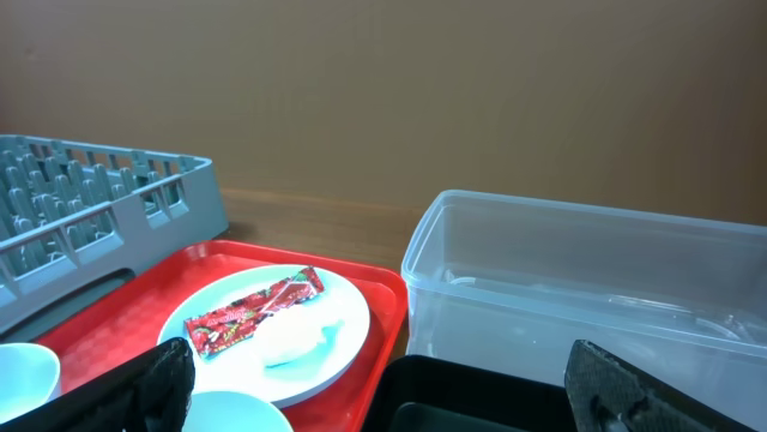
Query: If I slice the image with a vertical cut through the gripper, which piece, right or left, would contain the red snack wrapper at x=222, y=328?
Result: Left
Query: After giving the photo a quarter turn to the right, is the gripper above or below the red snack wrapper at x=222, y=328?
Result: Below
